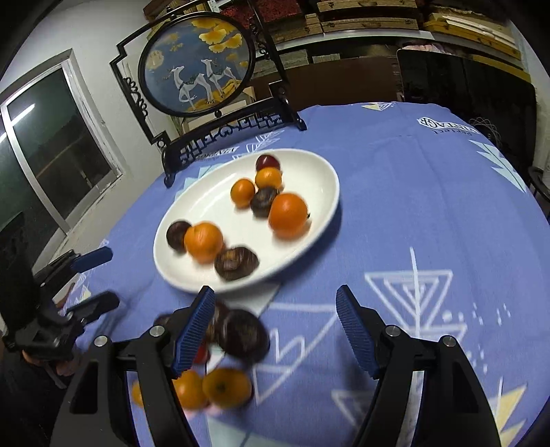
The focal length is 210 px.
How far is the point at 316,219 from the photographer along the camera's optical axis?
21.9 centimetres

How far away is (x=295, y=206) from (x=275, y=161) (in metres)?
0.144

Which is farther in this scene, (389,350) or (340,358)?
(340,358)

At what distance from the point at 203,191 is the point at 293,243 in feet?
0.670

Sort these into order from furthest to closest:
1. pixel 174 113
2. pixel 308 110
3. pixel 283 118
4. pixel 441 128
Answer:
pixel 308 110 → pixel 283 118 → pixel 174 113 → pixel 441 128

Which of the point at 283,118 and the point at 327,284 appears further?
the point at 283,118

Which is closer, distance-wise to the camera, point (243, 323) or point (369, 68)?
point (243, 323)

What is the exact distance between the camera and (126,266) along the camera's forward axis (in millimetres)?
304

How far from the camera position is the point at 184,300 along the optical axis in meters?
0.218

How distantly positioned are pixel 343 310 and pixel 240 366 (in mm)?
103

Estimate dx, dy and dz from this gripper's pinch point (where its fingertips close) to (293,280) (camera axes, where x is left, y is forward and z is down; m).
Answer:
(-0.015, 0.068, 0.007)

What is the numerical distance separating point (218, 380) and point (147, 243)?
30.3cm

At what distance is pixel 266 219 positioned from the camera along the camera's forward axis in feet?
0.852

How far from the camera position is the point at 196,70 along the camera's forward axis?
15.01 inches

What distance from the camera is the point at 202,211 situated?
1.052 feet

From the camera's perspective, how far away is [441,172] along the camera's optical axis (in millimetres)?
221

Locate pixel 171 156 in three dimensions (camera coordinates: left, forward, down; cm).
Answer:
(28.9, 50.1, -21.2)

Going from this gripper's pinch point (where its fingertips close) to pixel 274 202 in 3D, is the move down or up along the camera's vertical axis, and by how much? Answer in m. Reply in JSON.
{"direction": "up", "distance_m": 0.068}

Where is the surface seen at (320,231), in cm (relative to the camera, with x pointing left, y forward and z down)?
(-3.8, 18.1, -0.2)

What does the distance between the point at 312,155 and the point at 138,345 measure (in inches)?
11.27

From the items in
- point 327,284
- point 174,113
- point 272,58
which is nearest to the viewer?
point 327,284

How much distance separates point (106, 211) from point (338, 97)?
153.5cm

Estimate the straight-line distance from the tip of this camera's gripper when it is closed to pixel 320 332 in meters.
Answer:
0.059

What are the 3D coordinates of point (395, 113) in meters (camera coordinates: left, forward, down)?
(-0.298, 0.406, -0.303)

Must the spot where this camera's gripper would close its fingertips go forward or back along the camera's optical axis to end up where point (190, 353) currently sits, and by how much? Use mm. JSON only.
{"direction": "back", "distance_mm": 52}

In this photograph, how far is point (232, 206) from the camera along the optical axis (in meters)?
0.305

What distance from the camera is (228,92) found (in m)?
0.440
